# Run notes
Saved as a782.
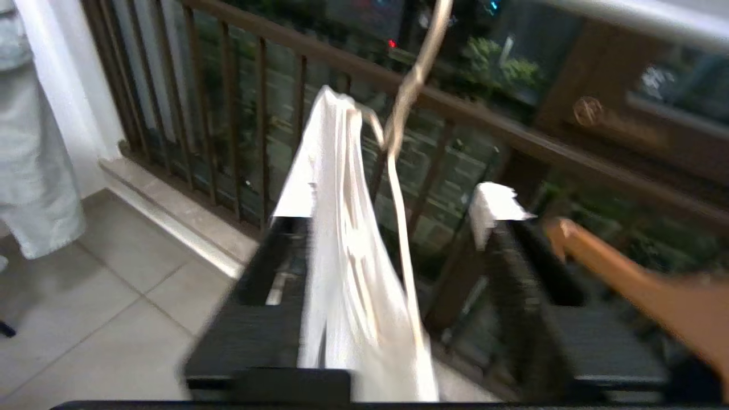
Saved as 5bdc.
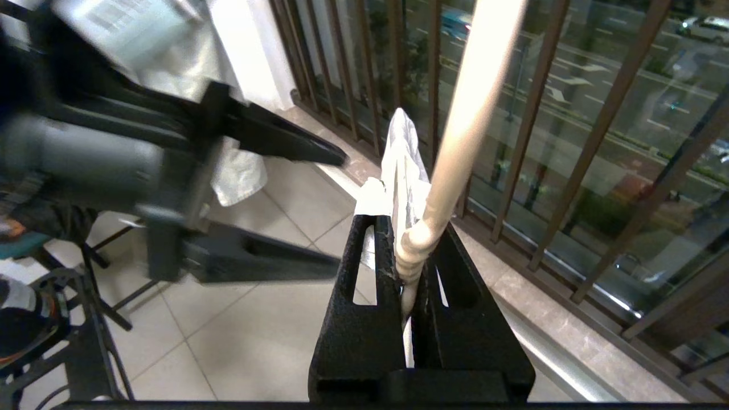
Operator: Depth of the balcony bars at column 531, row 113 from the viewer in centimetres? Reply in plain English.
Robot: Approximately 75.8 cm.
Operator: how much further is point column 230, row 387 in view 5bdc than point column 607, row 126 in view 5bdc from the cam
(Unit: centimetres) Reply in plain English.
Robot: Around 57.6 cm deeper.
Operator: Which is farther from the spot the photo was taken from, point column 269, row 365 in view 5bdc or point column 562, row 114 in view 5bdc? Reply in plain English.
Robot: Point column 269, row 365 in view 5bdc is deeper.
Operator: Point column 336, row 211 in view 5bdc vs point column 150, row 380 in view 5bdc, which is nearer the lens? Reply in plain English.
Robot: It's point column 150, row 380 in view 5bdc.
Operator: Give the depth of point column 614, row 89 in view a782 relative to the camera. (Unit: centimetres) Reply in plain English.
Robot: Approximately 65.1 cm.
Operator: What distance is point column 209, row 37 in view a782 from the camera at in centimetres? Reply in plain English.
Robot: I'd estimate 106.9 cm.
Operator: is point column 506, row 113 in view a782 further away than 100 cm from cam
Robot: No.
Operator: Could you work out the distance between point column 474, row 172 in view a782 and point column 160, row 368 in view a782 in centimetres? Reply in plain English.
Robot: Close to 122.2 cm.
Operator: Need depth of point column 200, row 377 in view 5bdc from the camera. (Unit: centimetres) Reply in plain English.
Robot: Depth: 125.6 cm.
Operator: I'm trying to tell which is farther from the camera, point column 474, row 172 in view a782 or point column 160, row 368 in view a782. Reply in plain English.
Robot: Point column 160, row 368 in view a782 is the more distant one.
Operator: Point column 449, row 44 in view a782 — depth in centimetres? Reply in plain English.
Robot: It's roughly 76.8 cm from the lens.
